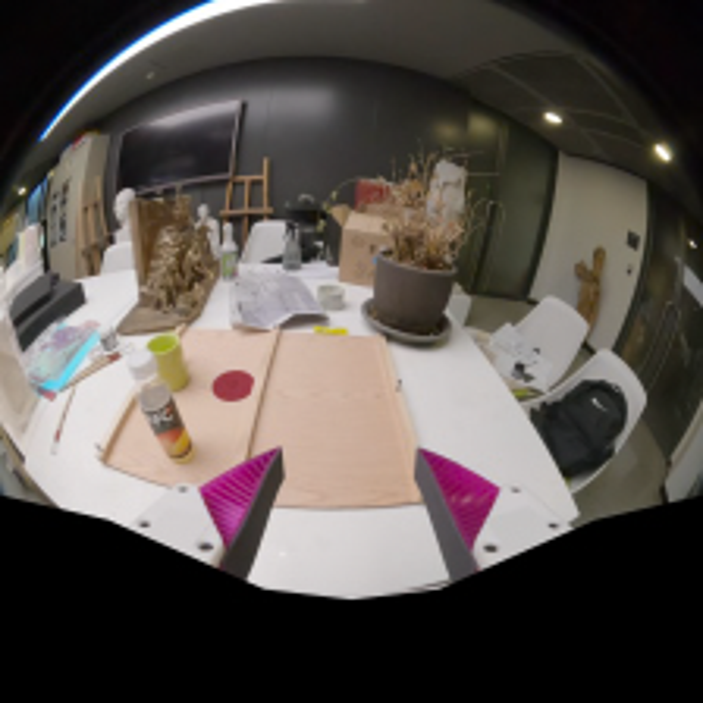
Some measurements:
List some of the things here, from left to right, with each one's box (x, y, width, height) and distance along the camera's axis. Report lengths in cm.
- wooden board: [104, 330, 175, 156]; 41.1 cm
- brown sculpture: [119, 198, 98, 138]; 70.7 cm
- spray can: [138, 383, 57, 81]; 28.6 cm
- yellow-green cup: [148, 333, 40, 59]; 44.1 cm
- dark red disc: [213, 370, 41, 32]; 50.9 cm
- wooden easel: [220, 157, 53, 91]; 221.2 cm
- white chair: [242, 220, 44, 44]; 177.8 cm
- wooden board: [251, 333, 170, 175]; 50.4 cm
- spray can: [282, 220, 19, 50]; 106.1 cm
- cardboard box: [339, 213, 53, 73]; 94.4 cm
- potted dried plant: [370, 154, 120, 182]; 64.2 cm
- white chair: [515, 295, 75, 94]; 115.6 cm

